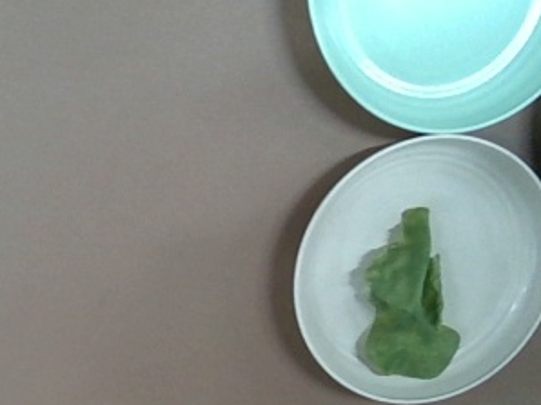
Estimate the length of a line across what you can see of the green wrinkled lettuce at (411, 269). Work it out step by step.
Real span ≈ 12.4 cm
Opposite edges: (411, 209), (411, 376)
Apparent span = 376 - 209 = 167 px
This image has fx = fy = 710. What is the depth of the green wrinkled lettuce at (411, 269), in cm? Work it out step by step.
Depth = focal length · real span / apparent span = 710 · 12.4 / 167 = 52.7 cm
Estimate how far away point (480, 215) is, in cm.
50.9
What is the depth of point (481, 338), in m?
0.54
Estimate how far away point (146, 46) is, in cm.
45.1
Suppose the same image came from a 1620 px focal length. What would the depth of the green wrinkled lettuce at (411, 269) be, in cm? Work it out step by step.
Depth = focal length · real span / apparent span = 1620 · 12.4 / 167 = 120.3 cm
